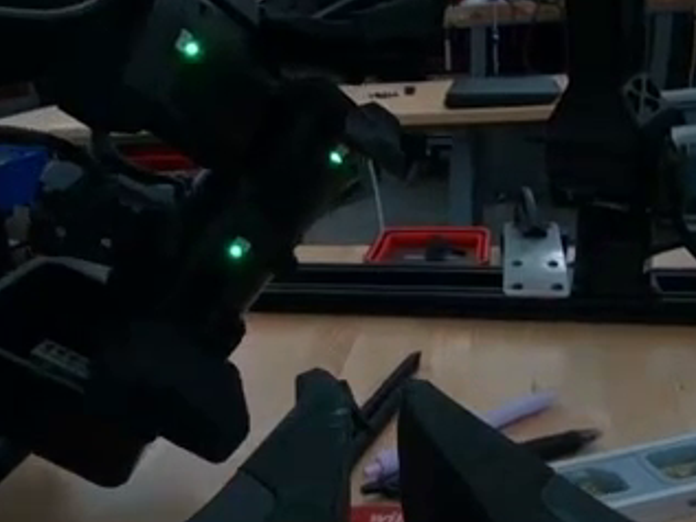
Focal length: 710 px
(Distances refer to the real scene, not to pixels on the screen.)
Prompt: What's the straight distance from the spot at (295, 461) over to the spot at (247, 301)? A rough figure will do.
Response: 0.25 meters.

Prompt: Tell me the distance from the viewpoint to the spot at (620, 299). A rough figure will do.
Response: 0.56 meters.

Prompt: Which one is less deep in the scene, the spot at (499, 389) or the spot at (288, 520)?
Response: The spot at (288, 520).

Prompt: What's the straight distance from the spot at (389, 494) over to the spot at (69, 172)? A rough figure will do.
Response: 0.23 meters.

Prompt: Which one's nearer, the spot at (389, 494) or the spot at (247, 301)?
Response: The spot at (247, 301).

Prompt: Let me check the distance from the spot at (620, 299) to the spot at (499, 389). A rough figure will do.
Response: 0.15 meters.

